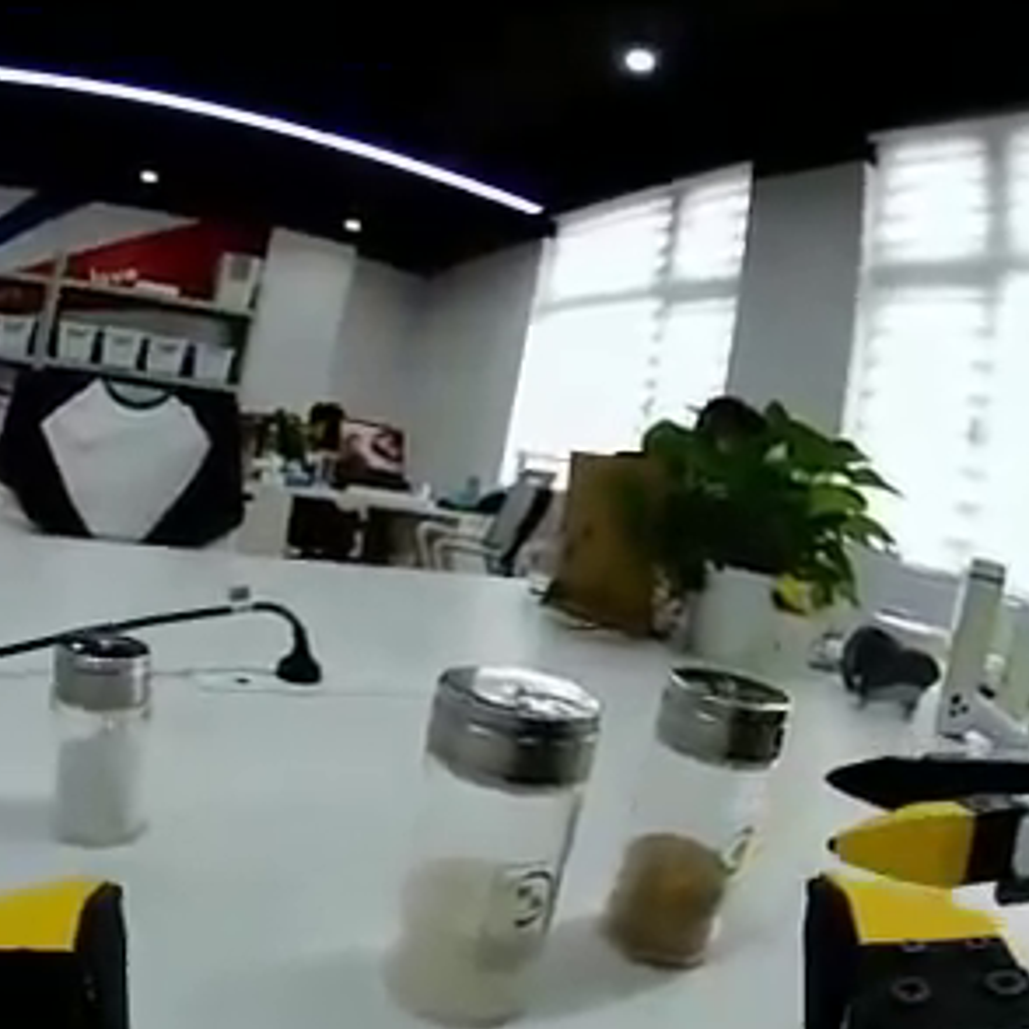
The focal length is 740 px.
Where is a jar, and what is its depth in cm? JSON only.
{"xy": [512, 729], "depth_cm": 20.9}
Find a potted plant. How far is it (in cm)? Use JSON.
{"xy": [754, 502], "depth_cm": 91.8}
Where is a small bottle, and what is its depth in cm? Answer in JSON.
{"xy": [103, 670], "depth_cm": 26.9}
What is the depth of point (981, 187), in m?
1.952
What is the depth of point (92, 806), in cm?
27.4
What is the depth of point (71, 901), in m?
0.090
